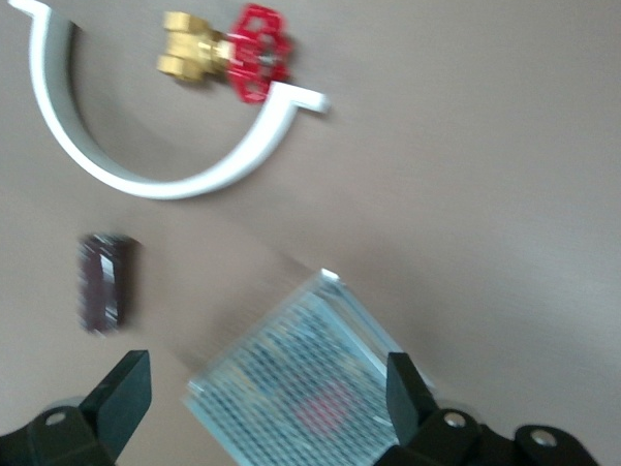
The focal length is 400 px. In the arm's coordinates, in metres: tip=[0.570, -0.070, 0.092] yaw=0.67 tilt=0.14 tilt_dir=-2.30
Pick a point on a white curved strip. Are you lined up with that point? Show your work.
White curved strip: pixel (50, 29)
Where the gripper would land: (290, 320)
Offset right in the picture ~ -0.148 m
Offset up in the picture ~ 0.172 m
Picture right, in the arm's axes = (cos(yaw), sin(yaw)) = (cos(0.67), sin(0.67)) = (0.784, 0.621)
Picture up, in the arm's axes = (-sin(yaw), cos(yaw)) = (-0.621, 0.784)
Move = offset right * picture right + offset up * picture up = -0.148 * (0.784, 0.621) + 0.172 * (-0.621, 0.784) = (-0.223, 0.043) m
New position = tip + move = (0.570, -0.070) + (-0.223, 0.043) = (0.347, -0.027) m
Length of the move = sqrt((-0.223)**2 + 0.043**2) = 0.227 m
Lined up (within 0.02 m)? 0.227 >= 0.02, so no
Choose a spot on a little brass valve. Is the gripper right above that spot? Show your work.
Little brass valve: pixel (252, 53)
Where the gripper would land: (290, 320)
Offset right in the picture ~ -0.017 m
Offset up in the picture ~ 0.144 m
Picture right, in the arm's axes = (cos(yaw), sin(yaw)) = (cos(0.67), sin(0.67)) = (0.784, 0.621)
Picture up, in the arm's axes = (-sin(yaw), cos(yaw)) = (-0.621, 0.784)
Move = offset right * picture right + offset up * picture up = -0.017 * (0.784, 0.621) + 0.144 * (-0.621, 0.784) = (-0.103, 0.102) m
New position = tip + move = (0.570, -0.070) + (-0.103, 0.102) = (0.467, 0.032) m
Length of the move = sqrt((-0.103)**2 + 0.102**2) = 0.145 m
Lined up (within 0.02 m)? 0.145 >= 0.02, so no
